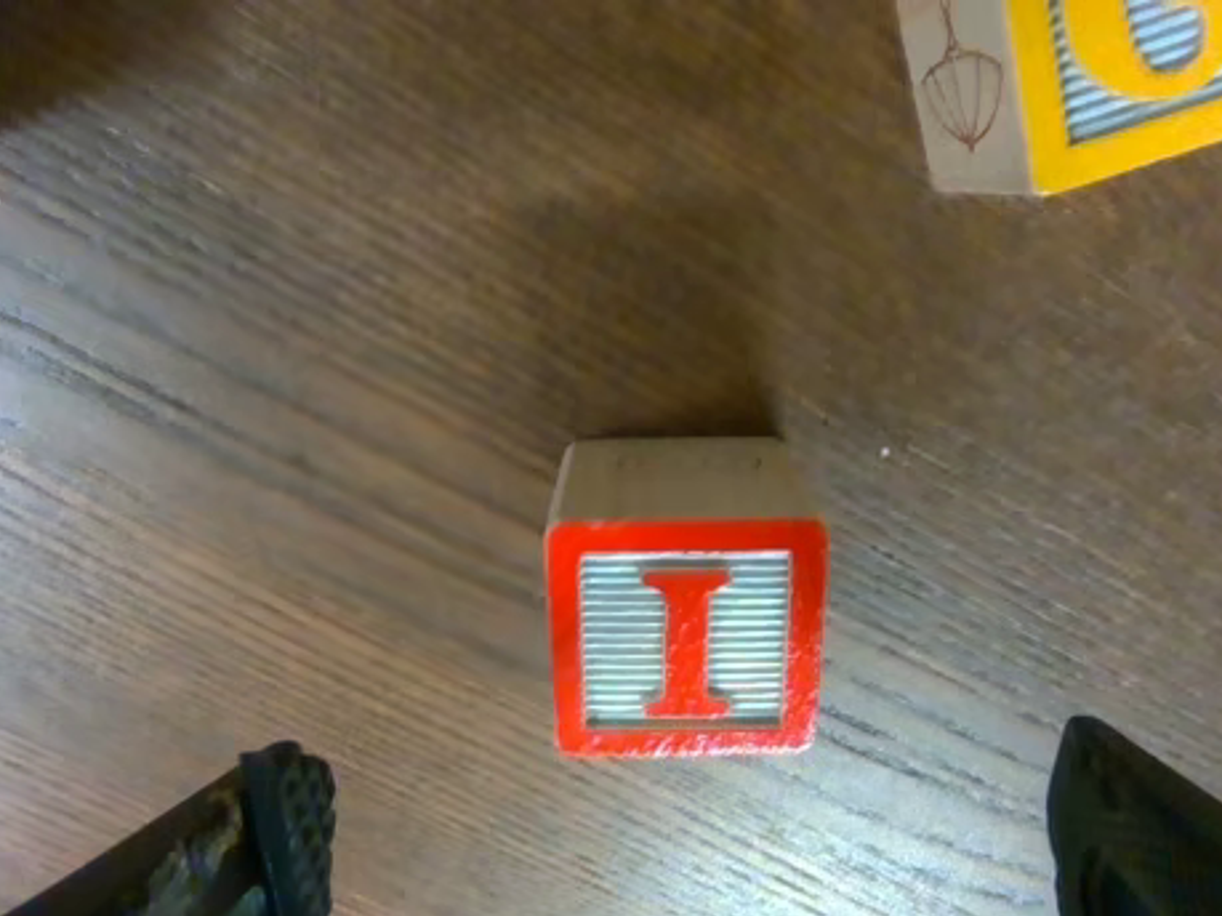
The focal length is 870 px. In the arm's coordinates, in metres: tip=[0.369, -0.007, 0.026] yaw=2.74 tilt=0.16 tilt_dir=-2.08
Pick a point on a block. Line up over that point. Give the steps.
Block: at (688, 531)
Going straight down, the gripper lands at: (651, 761)
Error right in the picture ≈ 0.003 m
Error up in the picture ≈ 0.028 m
Picture right, in the arm's axes = (cos(yaw), sin(yaw)) = (cos(2.74), sin(2.74)) = (-0.920, 0.391)
Picture up, in the arm's axes = (-sin(yaw), cos(yaw)) = (-0.391, -0.920)
Move = error right * picture right + error up * picture up = 0.003 * (-0.920, 0.391) + 0.028 * (-0.391, -0.920) = (-0.014, -0.025) m
Target = tip + move = (0.369, -0.007) + (-0.014, -0.025) = (0.355, -0.032) m
Length of the move = sqrt((-0.014)^2 + (-0.025)^2) = 0.029 m
Lined up already (within 0.02 m)? 0.029 >= 0.02, so no
